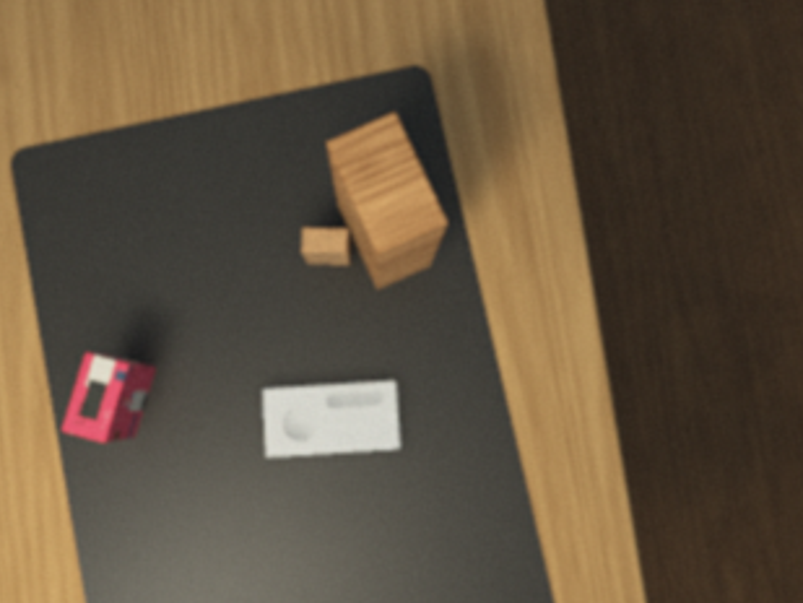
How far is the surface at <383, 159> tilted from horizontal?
0 deg
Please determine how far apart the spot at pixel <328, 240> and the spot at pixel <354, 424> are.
144 mm
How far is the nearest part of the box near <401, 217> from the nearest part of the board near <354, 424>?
72 mm
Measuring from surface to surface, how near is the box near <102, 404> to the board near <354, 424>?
86 mm
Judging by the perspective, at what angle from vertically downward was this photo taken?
7 deg
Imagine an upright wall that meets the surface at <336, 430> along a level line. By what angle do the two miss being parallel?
90 deg
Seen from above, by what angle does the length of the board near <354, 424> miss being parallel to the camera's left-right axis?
4 deg
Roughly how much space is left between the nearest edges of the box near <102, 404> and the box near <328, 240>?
143 mm
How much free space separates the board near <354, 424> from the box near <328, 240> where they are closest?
93 mm
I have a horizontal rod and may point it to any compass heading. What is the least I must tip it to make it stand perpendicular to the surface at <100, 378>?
90 deg
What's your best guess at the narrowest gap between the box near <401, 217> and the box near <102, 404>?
182 mm
